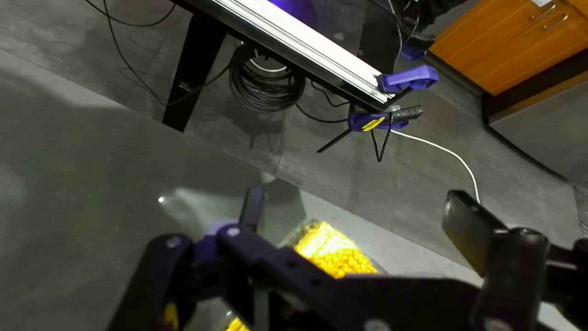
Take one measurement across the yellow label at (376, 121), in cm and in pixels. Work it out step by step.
True span ≈ 4.6 cm
Endpoints: (363, 130), (384, 116)
Apparent span = √((384 − 363)² + (130 − 116)²) = 25 px
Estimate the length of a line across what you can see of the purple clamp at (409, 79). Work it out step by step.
True span ≈ 8.2 cm
Endpoints: (378, 87), (437, 73)
Apparent span = √((437 − 378)² + (87 − 73)²) = 61 px
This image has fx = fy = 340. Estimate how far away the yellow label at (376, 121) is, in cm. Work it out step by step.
Depth = focal length × true span / apparent span = 340 × 4.6 / 25 = 62.6 cm
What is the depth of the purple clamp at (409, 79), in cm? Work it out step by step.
Depth = focal length × true span / apparent span = 340 × 8.2 / 61 = 45.7 cm
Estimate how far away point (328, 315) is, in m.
0.07
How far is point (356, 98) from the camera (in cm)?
50.2
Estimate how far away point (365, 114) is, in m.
0.55
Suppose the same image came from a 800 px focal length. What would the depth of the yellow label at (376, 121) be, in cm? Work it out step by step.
Depth = focal length × true span / apparent span = 800 × 4.6 / 25 = 147.2 cm
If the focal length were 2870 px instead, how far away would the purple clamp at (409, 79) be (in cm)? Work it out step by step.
Depth = focal length × true span / apparent span = 2870 × 8.2 / 61 = 385.8 cm
